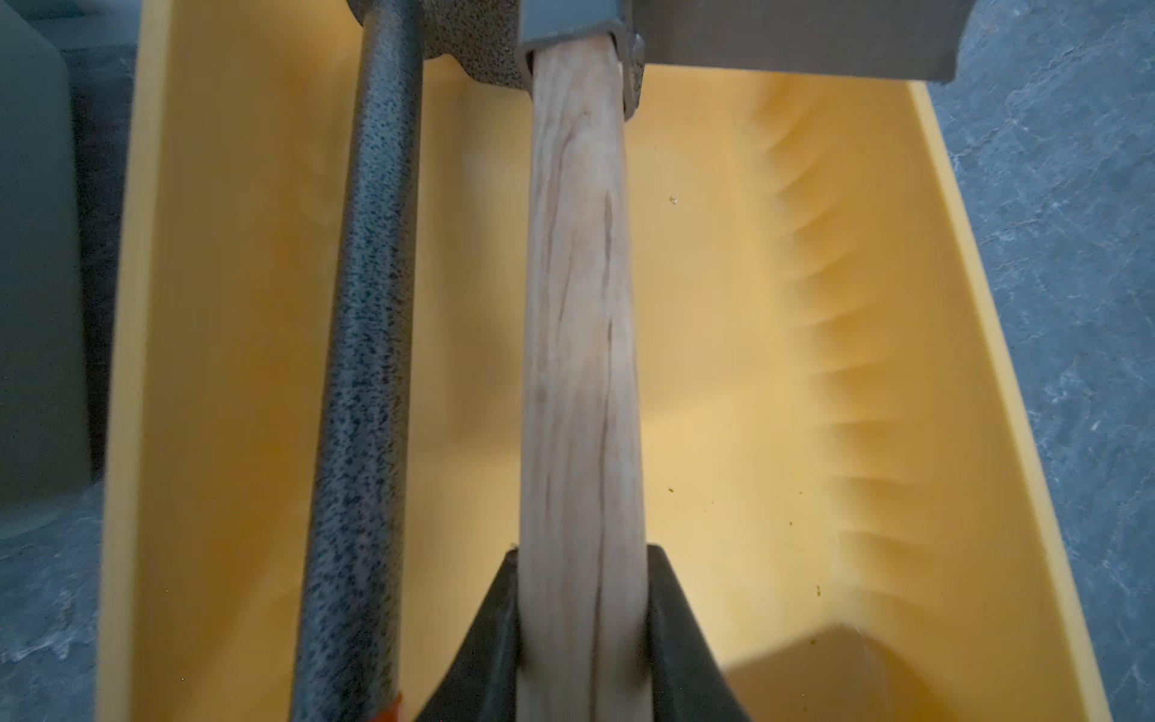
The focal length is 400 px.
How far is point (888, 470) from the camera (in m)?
0.168
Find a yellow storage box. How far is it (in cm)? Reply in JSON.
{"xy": [852, 517], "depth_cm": 18.3}
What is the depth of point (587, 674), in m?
0.069
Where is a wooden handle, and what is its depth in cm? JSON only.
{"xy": [583, 675], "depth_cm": 6.9}
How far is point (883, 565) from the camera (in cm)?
17.2
